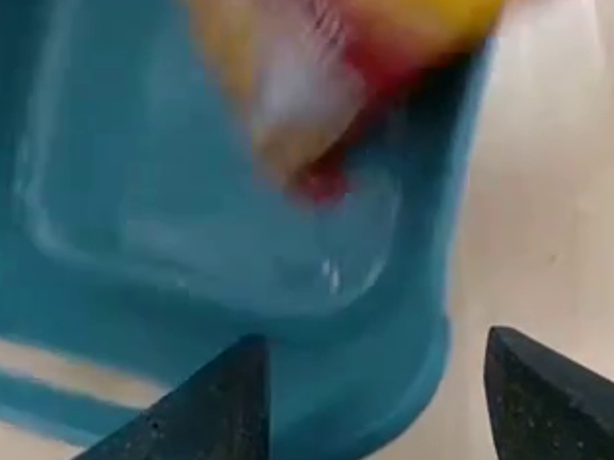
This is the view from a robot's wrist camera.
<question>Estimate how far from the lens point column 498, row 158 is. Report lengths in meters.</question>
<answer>around 0.181 meters</answer>
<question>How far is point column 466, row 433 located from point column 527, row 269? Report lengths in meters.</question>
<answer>around 0.046 meters</answer>
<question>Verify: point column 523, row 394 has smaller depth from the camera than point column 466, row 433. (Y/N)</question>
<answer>Y</answer>
